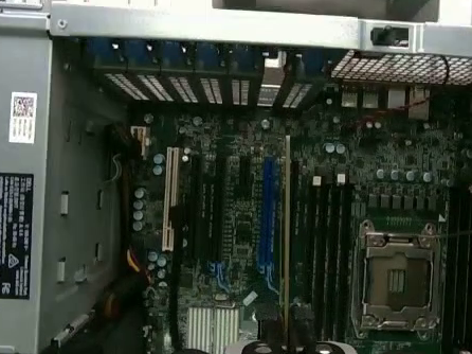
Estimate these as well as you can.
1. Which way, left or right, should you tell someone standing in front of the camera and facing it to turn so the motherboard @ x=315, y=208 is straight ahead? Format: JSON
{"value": "left"}
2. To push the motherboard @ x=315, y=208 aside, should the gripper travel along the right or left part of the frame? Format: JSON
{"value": "right"}
